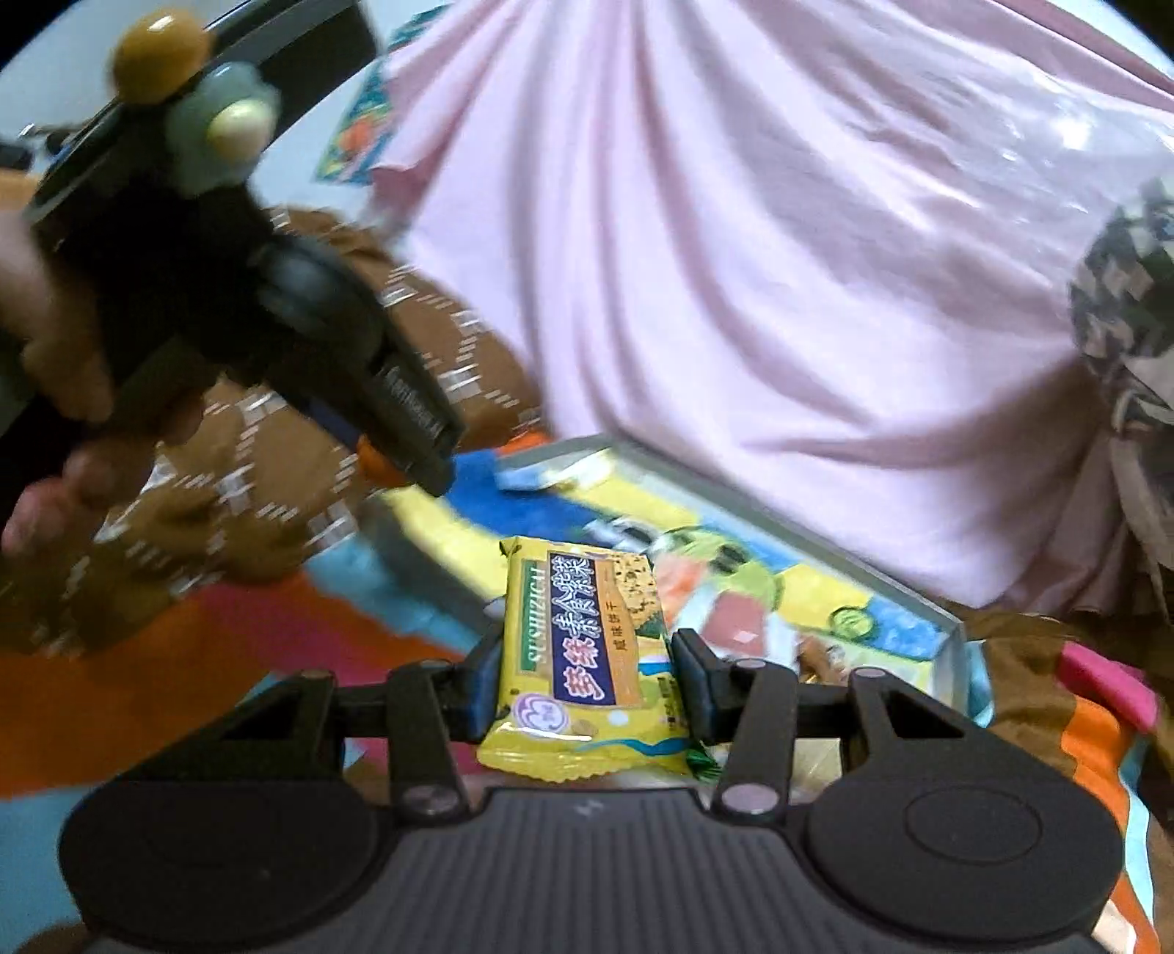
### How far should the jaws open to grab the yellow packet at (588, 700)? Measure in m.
Somewhere near 0.040 meters.

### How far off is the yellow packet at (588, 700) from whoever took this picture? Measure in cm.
Roughly 11.3 centimeters.

